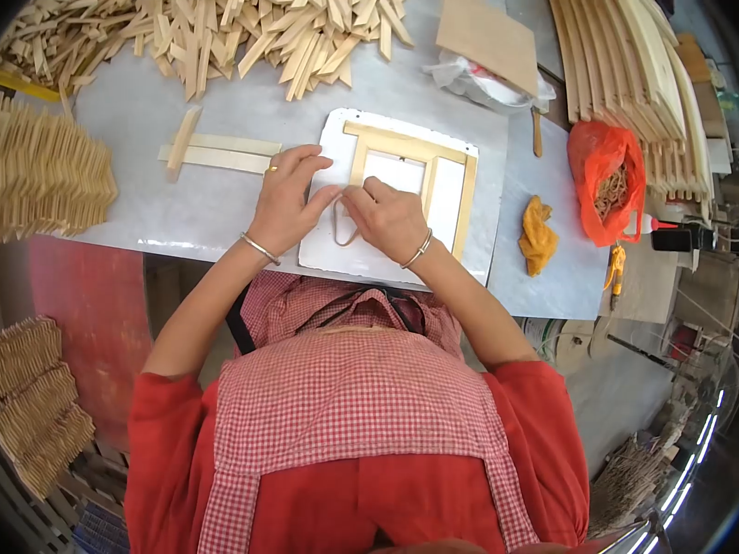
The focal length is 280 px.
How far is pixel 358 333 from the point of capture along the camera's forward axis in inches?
10.03

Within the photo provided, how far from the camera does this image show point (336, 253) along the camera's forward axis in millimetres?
371

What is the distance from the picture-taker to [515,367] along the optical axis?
0.267 meters

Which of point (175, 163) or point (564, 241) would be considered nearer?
point (175, 163)

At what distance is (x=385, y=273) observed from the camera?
390 mm

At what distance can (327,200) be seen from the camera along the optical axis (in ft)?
1.015

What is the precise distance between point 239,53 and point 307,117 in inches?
5.98

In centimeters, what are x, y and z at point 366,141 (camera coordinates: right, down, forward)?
(-0.3, -17.9, 34.4)

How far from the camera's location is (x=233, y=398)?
19.1cm

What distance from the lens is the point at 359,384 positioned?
0.197m

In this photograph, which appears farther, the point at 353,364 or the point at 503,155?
the point at 503,155

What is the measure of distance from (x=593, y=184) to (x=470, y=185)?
0.273 meters

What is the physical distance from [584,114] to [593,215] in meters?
0.209

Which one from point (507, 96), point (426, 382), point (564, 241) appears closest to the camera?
point (426, 382)

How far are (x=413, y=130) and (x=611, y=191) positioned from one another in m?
0.472

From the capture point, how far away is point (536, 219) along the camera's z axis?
408 mm

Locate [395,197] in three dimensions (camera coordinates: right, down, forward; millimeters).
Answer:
(28, -85, 295)

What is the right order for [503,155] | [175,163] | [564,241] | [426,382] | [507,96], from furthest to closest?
[564,241] > [503,155] > [507,96] > [175,163] > [426,382]

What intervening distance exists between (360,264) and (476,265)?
186mm

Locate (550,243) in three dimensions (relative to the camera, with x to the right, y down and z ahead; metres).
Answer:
(0.309, -0.057, 0.411)

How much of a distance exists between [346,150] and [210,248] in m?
0.224

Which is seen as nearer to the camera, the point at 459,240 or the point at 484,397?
the point at 484,397

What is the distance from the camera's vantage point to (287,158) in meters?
0.290
